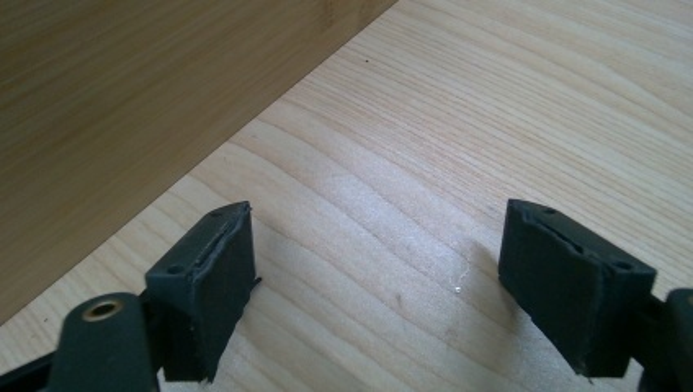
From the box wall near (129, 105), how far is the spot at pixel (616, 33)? ~19.6 centimetres
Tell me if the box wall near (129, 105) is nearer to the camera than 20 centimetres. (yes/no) yes
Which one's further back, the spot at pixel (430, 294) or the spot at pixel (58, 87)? the spot at pixel (430, 294)
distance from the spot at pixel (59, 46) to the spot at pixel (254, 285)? ~7.1 centimetres
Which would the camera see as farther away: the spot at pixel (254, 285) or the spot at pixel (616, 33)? the spot at pixel (616, 33)
